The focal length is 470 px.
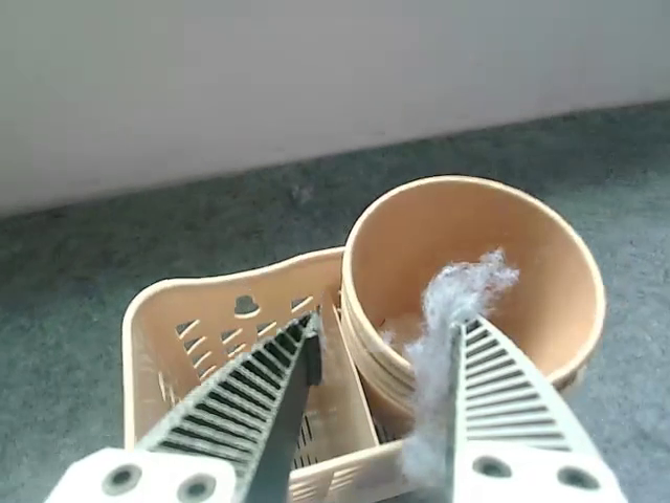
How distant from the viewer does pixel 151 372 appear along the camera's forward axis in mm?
165

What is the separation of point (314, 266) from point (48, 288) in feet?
0.83

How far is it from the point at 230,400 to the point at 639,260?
1.310ft

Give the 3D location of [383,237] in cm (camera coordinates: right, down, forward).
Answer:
(1.8, -0.5, 17.5)

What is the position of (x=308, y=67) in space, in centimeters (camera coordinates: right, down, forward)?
(-2.1, -14.4, 37.0)

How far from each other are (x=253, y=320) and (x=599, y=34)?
0.43 metres

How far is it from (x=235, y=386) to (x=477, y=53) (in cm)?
39.6

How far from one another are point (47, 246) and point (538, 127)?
0.47 m

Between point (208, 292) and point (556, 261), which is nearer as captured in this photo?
point (556, 261)

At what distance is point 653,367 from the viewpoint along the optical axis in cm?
33.1

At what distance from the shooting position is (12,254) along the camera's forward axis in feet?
1.18

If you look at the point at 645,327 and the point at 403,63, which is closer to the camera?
the point at 645,327

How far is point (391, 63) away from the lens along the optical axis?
1.280 feet

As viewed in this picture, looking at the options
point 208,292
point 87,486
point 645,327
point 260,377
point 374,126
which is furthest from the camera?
point 374,126

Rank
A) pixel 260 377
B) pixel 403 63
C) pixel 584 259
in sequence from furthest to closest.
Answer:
1. pixel 403 63
2. pixel 584 259
3. pixel 260 377

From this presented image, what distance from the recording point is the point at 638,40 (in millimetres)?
456

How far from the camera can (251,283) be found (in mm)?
182

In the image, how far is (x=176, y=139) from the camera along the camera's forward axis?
383 millimetres

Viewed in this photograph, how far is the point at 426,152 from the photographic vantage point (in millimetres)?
458

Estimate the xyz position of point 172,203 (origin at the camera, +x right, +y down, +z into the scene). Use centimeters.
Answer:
(-13.7, -4.0, 39.9)

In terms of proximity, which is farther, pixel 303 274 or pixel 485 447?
pixel 303 274

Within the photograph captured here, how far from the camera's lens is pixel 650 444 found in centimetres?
29.8

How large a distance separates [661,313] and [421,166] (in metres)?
0.23
